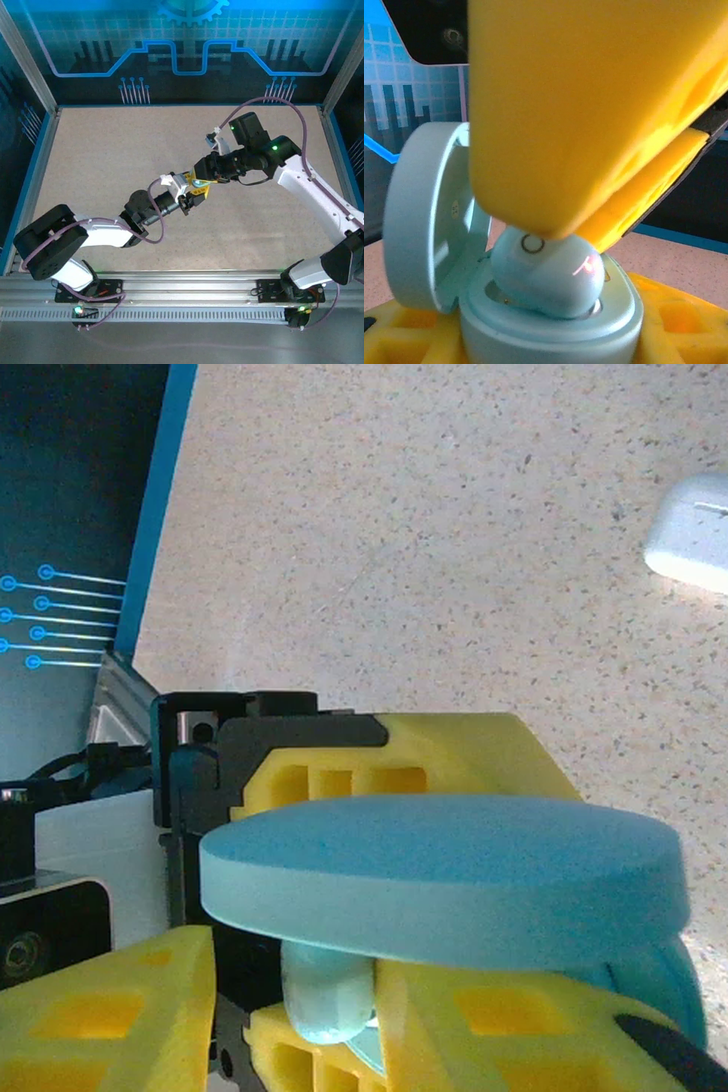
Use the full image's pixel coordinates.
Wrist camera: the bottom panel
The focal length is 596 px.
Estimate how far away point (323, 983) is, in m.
0.085
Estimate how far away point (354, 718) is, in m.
0.106
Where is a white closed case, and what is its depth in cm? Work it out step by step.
Pixel: (711, 534)
Opposite edges: (706, 475), (706, 589)
Apparent span = 589 − 475 = 114 px
Actual span ≈ 4.8 cm
Distance = focal length × actual span ÷ apparent span = 596 × 4.8 ÷ 114 = 25.1 cm
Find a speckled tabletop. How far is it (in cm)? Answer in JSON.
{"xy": [437, 546], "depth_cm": 37.9}
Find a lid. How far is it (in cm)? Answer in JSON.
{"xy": [451, 880], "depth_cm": 5.7}
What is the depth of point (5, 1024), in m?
0.062
